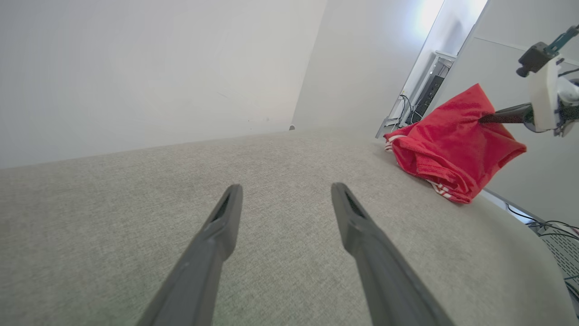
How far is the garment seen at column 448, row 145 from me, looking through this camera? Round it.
15 inches

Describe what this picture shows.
Two dark gripper fingers reach over a mostly empty grey surface, while another robot arm at the right holds a red cloth in front of pale walls.

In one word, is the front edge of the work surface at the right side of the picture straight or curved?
Curved

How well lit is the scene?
The scene is brightly lit, with the brightest area near the top right.

